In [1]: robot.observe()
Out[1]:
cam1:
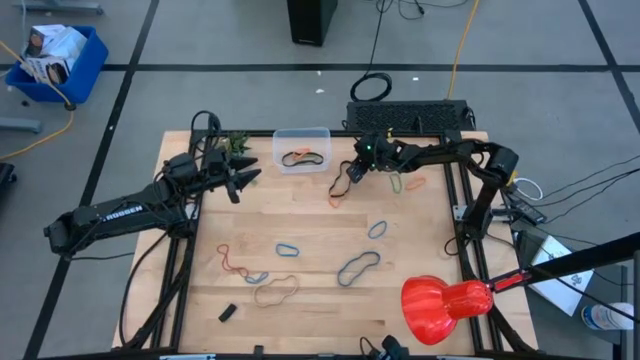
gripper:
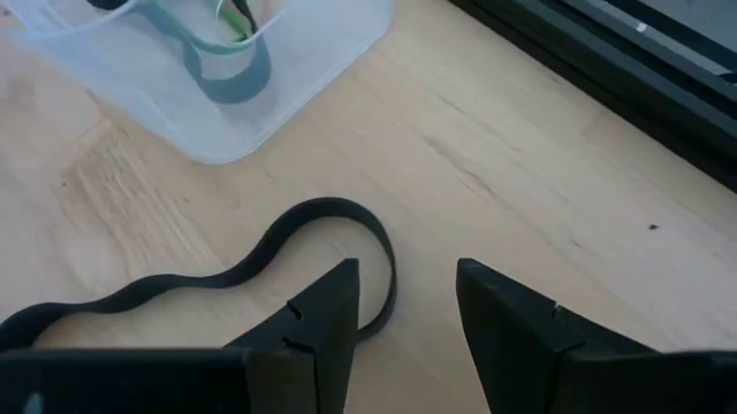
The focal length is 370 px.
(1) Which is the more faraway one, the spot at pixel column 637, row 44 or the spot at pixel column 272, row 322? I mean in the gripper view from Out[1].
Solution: the spot at pixel column 637, row 44
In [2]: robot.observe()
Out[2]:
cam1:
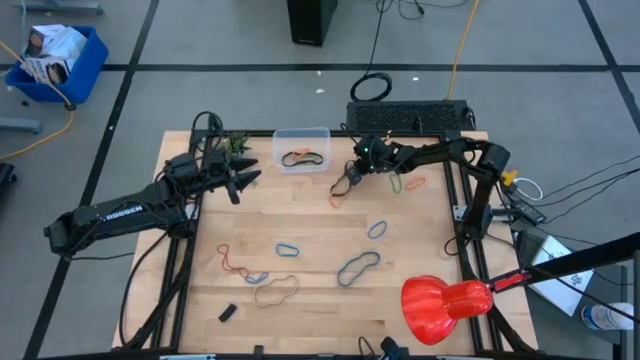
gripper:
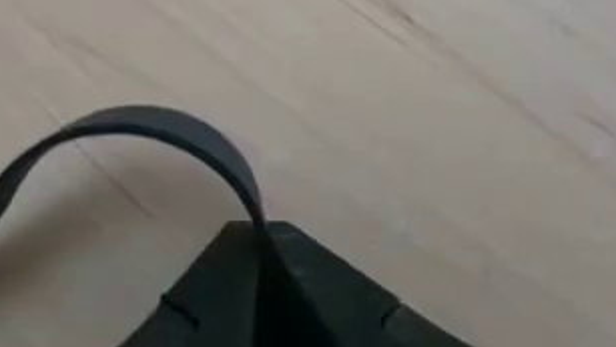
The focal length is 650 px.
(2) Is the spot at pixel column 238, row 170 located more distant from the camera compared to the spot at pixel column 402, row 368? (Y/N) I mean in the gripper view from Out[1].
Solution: Y
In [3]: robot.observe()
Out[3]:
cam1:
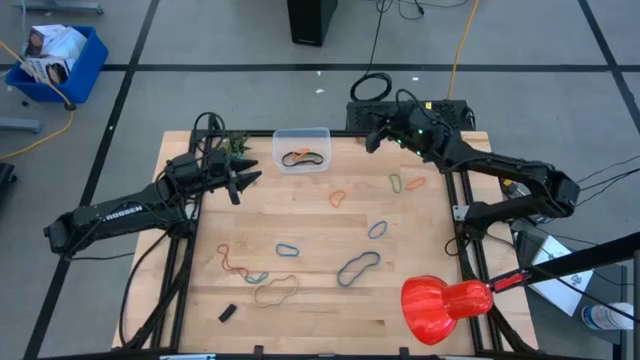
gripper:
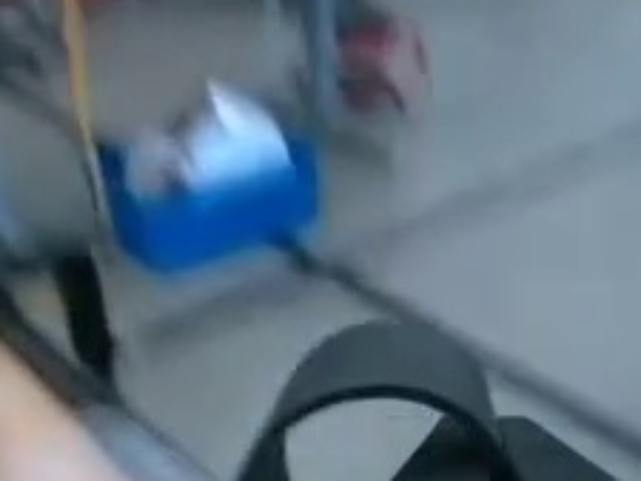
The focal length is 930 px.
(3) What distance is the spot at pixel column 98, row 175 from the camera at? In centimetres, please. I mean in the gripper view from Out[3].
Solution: 249.1 centimetres
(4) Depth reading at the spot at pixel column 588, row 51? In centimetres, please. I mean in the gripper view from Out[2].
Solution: 11.6 centimetres
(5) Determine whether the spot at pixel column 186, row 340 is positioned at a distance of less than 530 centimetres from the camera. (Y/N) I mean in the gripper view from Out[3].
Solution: Y
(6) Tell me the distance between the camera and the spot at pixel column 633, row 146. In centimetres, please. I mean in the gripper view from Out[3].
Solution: 298.4 centimetres
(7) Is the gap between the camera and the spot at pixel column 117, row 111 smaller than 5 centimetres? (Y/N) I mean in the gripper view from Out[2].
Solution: N
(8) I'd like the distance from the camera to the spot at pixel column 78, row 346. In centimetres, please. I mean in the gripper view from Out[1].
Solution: 13.7 centimetres
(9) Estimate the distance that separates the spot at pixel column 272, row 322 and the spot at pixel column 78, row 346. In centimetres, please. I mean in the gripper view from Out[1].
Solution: 11.9 centimetres
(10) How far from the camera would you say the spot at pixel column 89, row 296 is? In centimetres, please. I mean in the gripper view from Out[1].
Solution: 14.3 centimetres
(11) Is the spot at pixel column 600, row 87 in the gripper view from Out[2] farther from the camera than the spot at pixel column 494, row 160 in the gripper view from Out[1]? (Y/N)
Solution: N
